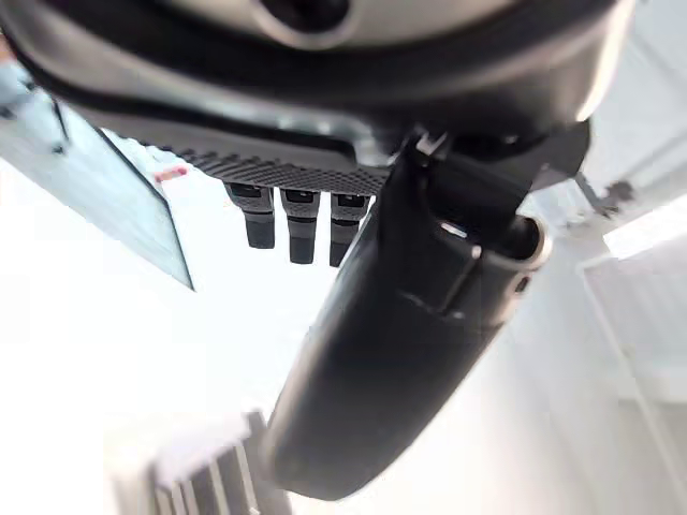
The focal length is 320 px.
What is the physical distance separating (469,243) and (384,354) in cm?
2.5

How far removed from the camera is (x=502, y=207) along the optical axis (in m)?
0.053

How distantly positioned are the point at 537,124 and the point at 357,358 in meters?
0.048

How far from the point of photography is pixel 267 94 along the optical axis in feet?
0.144

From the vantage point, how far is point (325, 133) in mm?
51

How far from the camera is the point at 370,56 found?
0.041 metres

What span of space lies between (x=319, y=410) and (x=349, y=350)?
0.75 inches

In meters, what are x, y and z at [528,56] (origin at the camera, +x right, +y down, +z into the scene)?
(0.020, -0.025, 0.039)

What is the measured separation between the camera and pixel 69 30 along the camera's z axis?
0.039 metres

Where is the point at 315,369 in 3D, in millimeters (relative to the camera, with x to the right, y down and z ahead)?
(-9, 20, 66)

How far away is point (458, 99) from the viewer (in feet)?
0.141

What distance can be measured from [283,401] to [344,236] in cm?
9.4

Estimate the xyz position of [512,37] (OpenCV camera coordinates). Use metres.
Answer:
(0.018, -0.027, 0.038)

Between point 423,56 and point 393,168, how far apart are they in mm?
18

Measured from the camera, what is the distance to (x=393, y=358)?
6.1 centimetres

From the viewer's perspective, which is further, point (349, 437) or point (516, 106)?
point (349, 437)

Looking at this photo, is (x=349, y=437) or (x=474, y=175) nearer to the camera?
(x=474, y=175)

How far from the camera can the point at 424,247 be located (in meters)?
0.052

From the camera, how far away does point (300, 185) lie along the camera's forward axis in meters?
0.083

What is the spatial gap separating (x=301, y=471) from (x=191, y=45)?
0.090 meters

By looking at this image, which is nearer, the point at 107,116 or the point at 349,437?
the point at 107,116
